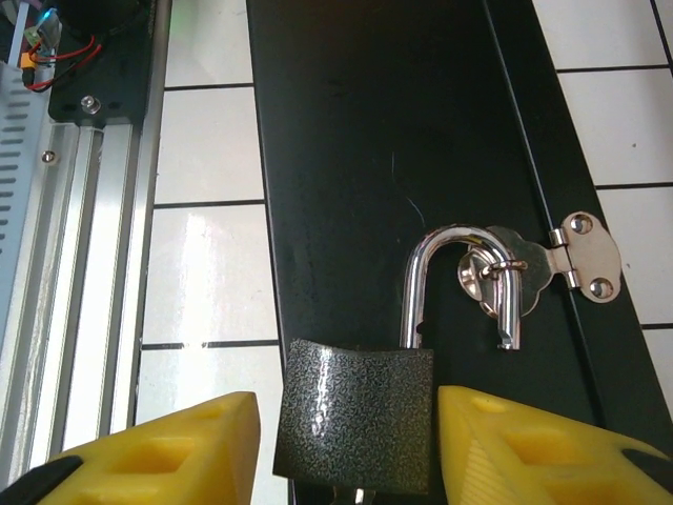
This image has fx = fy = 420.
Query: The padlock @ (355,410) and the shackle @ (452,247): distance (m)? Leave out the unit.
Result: 0.047
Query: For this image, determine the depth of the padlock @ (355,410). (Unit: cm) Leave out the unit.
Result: 8.4
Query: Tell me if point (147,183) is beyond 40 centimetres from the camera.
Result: nope
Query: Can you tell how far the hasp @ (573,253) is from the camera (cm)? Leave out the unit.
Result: 9.9
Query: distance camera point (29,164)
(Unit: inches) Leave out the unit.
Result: 12.2
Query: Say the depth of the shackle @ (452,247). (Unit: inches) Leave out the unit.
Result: 4.1
